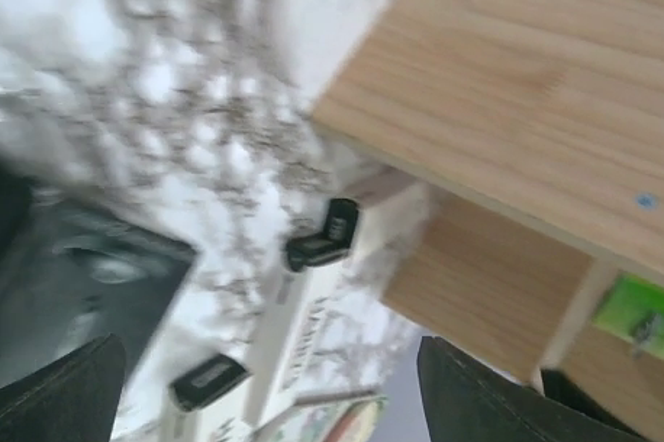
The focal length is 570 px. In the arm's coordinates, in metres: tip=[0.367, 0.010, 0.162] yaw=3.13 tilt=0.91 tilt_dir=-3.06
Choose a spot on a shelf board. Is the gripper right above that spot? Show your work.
Shelf board: pixel (555, 78)
Going straight down, the gripper lands at: (56, 209)
Offset right in the image ≈ 0.289 m
Offset up in the image ≈ -0.046 m (as if seen from straight overhead; perspective puts the point's pixel above the landing spot)
Image right, in the arm's axes = (cos(yaw), sin(yaw)) = (cos(3.13), sin(3.13)) = (-1.000, 0.012)
Image up, in the arm's axes = (-sin(yaw), cos(yaw)) = (-0.012, -1.000)
Move = offset right * image right + offset up * image up = 0.289 * (-1.000, 0.012) + (-0.046) * (-0.012, -1.000) = (-0.288, 0.049) m
Target = tip + move = (0.367, 0.010) + (-0.288, 0.049) = (0.079, 0.059) m
Distance to move = sqrt((-0.288)^2 + 0.049^2) = 0.292 m
Lined up (within 0.02 m)? 0.292 >= 0.02, so no
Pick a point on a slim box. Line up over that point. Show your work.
Slim box: pixel (205, 403)
Going straight down, the gripper lands at: (56, 209)
Offset right in the image ≈ 0.062 m
Offset up in the image ≈ -0.230 m
Image right, in the arm's axes = (cos(yaw), sin(yaw)) = (cos(3.13), sin(3.13)) = (-1.000, 0.012)
Image up, in the arm's axes = (-sin(yaw), cos(yaw)) = (-0.012, -1.000)
Move = offset right * image right + offset up * image up = 0.062 * (-1.000, 0.012) + (-0.230) * (-0.012, -1.000) = (-0.059, 0.231) m
Target = tip + move = (0.367, 0.010) + (-0.059, 0.231) = (0.308, 0.241) m
Distance to move = sqrt((-0.059)^2 + 0.231^2) = 0.238 m
Lined up before the move (within 0.02 m)? 0.238 >= 0.02, so no
